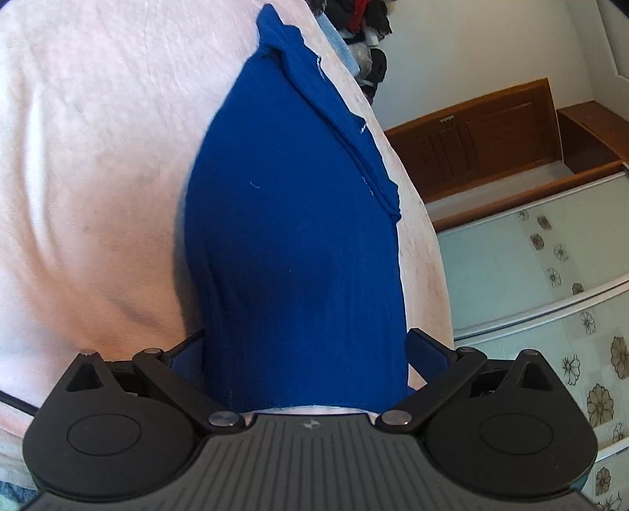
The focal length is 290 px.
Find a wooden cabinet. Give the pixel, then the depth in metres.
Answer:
[491,130], 2.053 metres

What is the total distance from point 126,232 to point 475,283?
64.10 inches

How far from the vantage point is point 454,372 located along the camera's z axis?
79 millimetres

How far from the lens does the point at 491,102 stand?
6.121 feet

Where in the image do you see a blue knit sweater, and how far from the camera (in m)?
(298, 219), 0.252 m

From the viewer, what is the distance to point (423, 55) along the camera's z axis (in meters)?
1.723

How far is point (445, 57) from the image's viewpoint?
1697mm

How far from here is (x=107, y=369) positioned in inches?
2.90

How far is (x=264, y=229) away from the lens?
208 mm

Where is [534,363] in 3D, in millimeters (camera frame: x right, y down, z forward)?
(75, 34, 75)

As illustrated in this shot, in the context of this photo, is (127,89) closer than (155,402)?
No

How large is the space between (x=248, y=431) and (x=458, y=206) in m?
2.975

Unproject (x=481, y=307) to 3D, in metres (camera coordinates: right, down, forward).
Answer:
(0.874, 0.222, 1.322)

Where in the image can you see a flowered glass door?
(552, 319)

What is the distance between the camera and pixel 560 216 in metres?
1.254

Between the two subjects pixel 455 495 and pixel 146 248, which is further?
pixel 146 248

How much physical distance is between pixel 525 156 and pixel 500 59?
1.001m

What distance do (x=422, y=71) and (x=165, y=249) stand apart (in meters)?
2.428

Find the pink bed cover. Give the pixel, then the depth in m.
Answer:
(91, 165), 0.112 m

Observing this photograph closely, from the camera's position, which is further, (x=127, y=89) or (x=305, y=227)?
(x=305, y=227)

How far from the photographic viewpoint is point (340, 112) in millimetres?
451
